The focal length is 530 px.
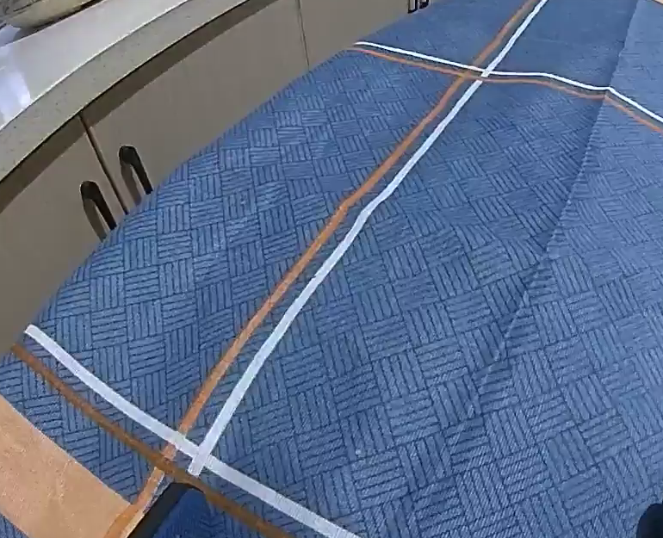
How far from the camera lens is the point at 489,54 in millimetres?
239

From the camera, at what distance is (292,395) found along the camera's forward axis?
12.5 centimetres

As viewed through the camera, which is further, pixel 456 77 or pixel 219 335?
pixel 456 77

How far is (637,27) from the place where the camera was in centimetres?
26.2

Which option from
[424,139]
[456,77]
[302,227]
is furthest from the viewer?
[456,77]

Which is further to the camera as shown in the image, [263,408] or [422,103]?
[422,103]

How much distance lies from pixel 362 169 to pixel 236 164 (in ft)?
0.156

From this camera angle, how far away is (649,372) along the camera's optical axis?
0.113 m

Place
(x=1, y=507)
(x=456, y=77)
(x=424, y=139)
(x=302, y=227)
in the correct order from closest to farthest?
(x=1, y=507)
(x=302, y=227)
(x=424, y=139)
(x=456, y=77)

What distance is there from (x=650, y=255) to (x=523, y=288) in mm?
44

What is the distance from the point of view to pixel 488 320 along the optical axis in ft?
0.431

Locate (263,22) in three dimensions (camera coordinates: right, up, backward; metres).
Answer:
(-0.099, 0.320, -0.637)

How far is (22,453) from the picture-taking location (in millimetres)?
122

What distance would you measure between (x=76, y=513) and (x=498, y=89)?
0.216 meters

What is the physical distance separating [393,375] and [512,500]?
0.041 metres

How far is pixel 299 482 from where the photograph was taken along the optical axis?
0.109 metres

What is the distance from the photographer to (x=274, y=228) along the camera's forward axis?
0.544 ft

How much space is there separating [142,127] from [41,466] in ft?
1.576

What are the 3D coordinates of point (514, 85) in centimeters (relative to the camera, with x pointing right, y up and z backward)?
(7.6, 8.3, -21.4)

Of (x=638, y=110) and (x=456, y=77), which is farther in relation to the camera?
(x=456, y=77)

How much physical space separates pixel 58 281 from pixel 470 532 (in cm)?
50.7

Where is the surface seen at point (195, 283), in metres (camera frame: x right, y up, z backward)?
(-0.041, -0.004, -0.154)

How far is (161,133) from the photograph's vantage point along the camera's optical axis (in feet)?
1.845
